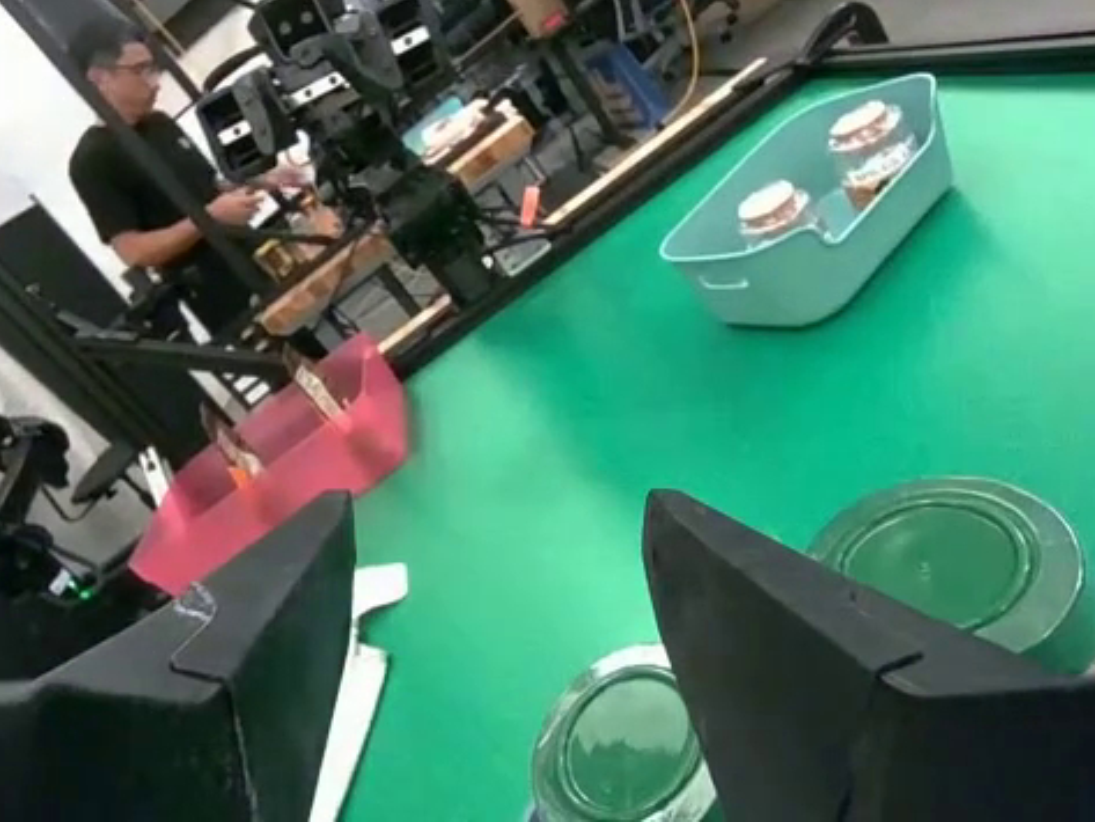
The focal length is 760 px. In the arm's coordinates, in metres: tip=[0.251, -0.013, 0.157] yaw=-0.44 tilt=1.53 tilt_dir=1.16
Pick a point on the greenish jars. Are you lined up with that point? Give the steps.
Greenish jars: at (971, 566)
Spot straight below the gripper: below the picture
Error right in the picture ≈ 0.053 m
Error up in the picture ≈ 0.011 m
Picture right, in the arm's axes = (cos(yaw), sin(yaw)) = (cos(-0.44), sin(-0.44)) = (0.905, -0.426)
Picture up, in the arm's axes = (-sin(yaw), cos(yaw)) = (0.426, 0.905)
Move = error right × picture right + error up × picture up = 0.053 × (0.905, -0.426) + 0.011 × (0.426, 0.905) = (0.053, -0.013) m
Target = tip + move = (0.251, -0.013) + (0.053, -0.013) = (0.304, -0.026) m
Distance to move = √(0.053² + (-0.013)²) = 0.055 m
Lined up (within 0.02 m)? 0.055 ≥ 0.02, so no
